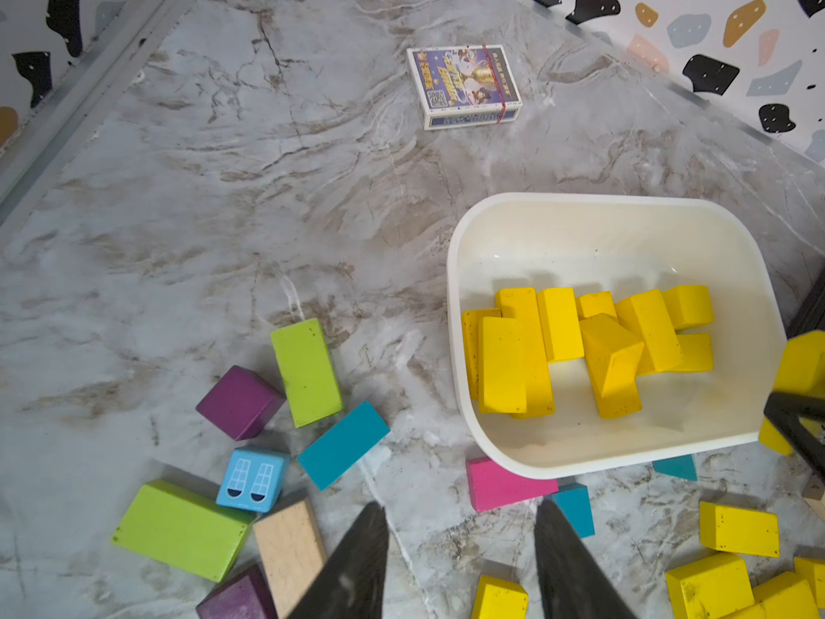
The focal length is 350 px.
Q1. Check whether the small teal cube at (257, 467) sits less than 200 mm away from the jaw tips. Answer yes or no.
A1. Yes

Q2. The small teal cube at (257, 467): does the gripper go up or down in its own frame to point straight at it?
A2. Down

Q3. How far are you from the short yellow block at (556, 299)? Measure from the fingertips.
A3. About 0.180 m

